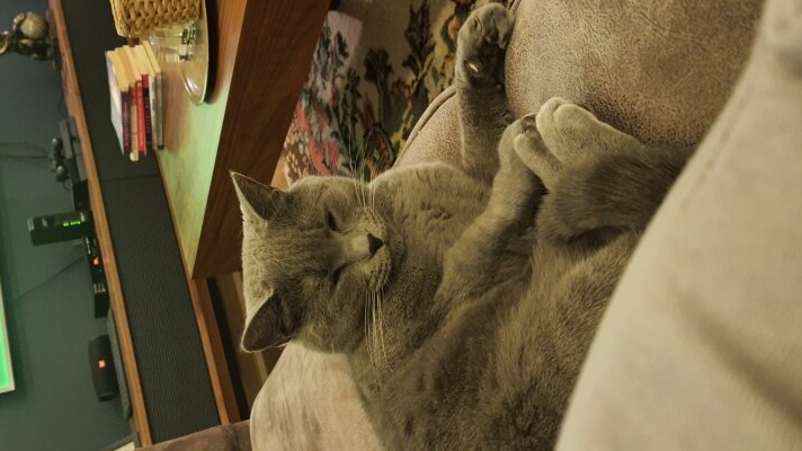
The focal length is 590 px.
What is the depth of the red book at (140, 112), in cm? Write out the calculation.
Endpoints: (138, 80), (143, 155)
Real size ≈ 26.4 cm
Apparent size = √((143 − 138)² + (155 − 80)²) = 75 px
Depth = focal length × real size ÷ apparent size = 590 × 26.4 ÷ 75 = 207.7 cm
